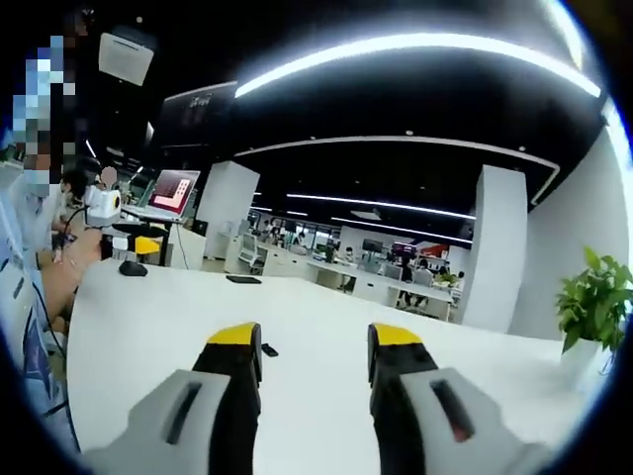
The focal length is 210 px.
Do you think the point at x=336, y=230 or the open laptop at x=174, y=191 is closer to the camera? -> the open laptop at x=174, y=191
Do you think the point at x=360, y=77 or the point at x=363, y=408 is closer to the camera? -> the point at x=363, y=408
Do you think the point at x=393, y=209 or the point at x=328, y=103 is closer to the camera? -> the point at x=328, y=103
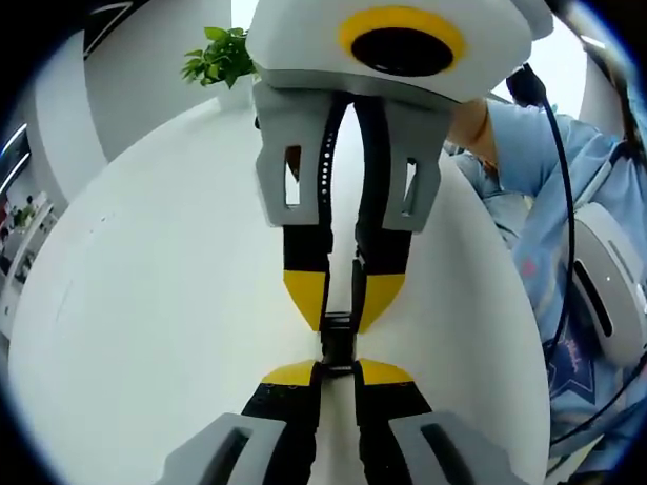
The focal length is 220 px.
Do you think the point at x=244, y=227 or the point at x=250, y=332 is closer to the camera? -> the point at x=250, y=332
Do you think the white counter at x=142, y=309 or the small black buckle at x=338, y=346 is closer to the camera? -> the small black buckle
